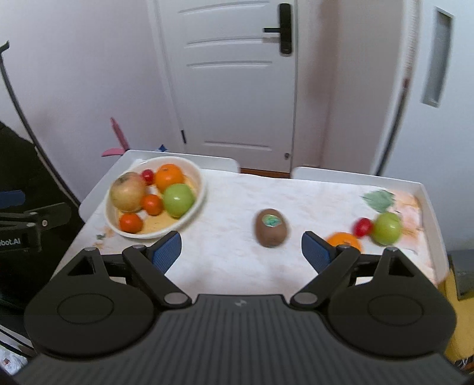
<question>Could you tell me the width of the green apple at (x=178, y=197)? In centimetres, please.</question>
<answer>about 5.2 cm</answer>
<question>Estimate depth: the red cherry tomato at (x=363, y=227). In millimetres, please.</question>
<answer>about 300 mm</answer>
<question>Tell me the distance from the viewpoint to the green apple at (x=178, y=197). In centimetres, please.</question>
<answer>about 33.8 cm</answer>
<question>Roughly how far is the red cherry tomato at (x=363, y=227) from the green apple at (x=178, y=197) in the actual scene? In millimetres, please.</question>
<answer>about 294 mm</answer>
